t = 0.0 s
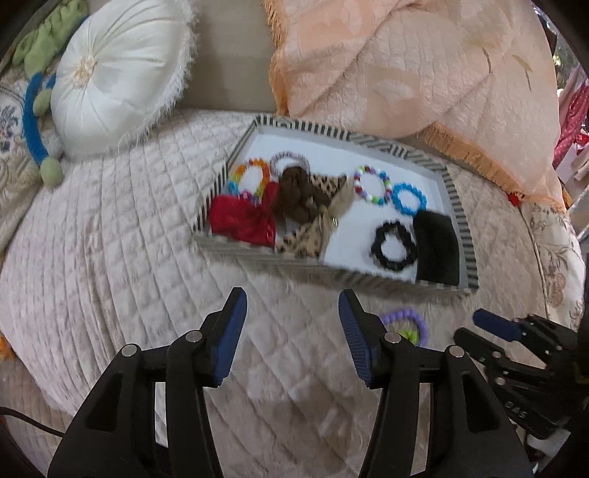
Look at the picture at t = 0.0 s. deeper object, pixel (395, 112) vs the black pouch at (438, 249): Pixel (395, 112)
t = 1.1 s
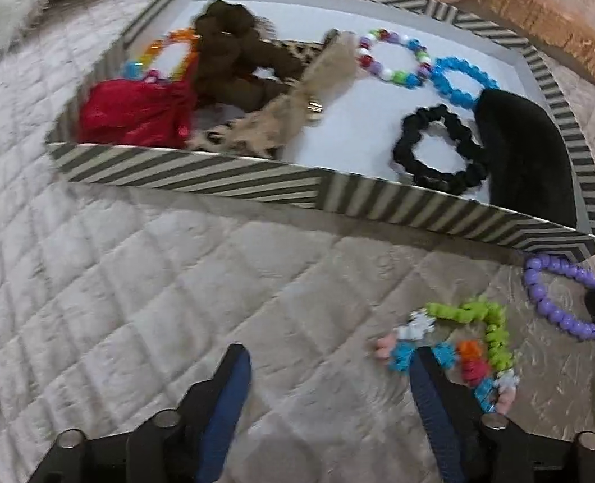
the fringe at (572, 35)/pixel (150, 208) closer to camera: Pixel (150, 208)
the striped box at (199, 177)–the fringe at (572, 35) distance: 45.6 cm
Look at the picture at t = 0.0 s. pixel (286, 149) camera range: 32.5 cm
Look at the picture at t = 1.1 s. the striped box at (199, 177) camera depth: 15.6 cm
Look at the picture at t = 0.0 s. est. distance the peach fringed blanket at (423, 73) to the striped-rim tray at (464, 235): 27.9 cm
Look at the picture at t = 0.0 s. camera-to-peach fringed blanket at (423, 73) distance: 25.9 cm
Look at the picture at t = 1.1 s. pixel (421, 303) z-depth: 15.5 cm
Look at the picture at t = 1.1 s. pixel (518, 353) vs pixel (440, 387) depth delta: 6.1 cm
